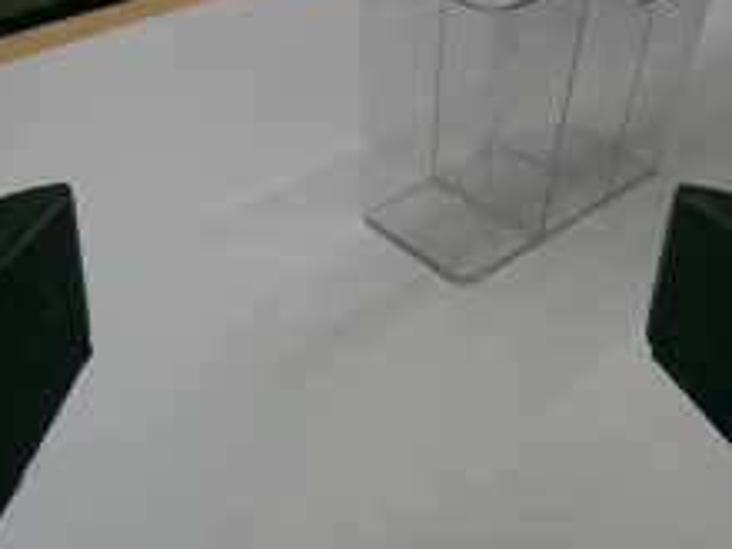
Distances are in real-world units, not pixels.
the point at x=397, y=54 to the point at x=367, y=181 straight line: 5.9 centimetres.
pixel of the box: x=537, y=91
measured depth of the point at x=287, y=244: 29.1 centimetres.
